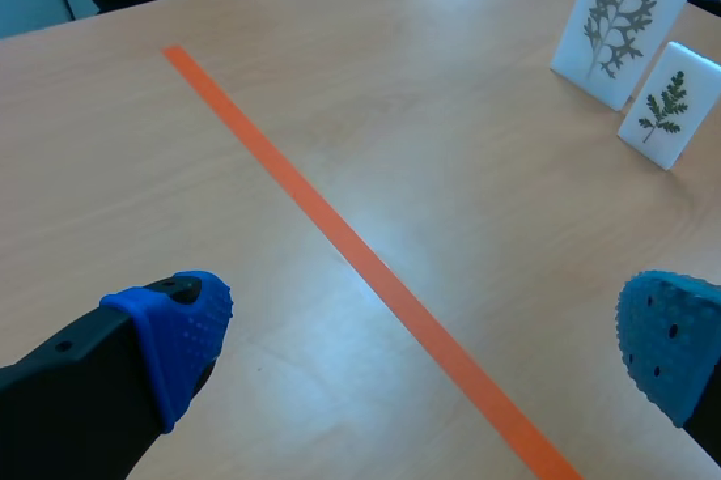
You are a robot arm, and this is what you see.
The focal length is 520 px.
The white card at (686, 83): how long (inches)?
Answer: 3.5
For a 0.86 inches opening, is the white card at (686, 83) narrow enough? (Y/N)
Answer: N
